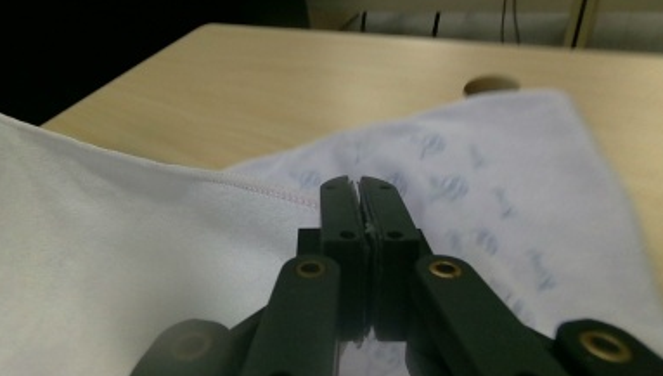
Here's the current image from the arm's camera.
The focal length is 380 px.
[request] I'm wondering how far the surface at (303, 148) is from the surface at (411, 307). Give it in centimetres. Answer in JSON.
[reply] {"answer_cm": 28.2}
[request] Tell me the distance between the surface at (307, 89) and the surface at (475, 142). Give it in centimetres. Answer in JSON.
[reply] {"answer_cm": 20.4}
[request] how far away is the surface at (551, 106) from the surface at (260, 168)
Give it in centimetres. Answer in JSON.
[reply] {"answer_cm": 25.5}
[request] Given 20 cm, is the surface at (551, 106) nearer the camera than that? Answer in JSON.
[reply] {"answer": false}
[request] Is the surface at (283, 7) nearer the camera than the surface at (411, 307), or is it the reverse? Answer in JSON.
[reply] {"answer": "surface at (411, 307)"}
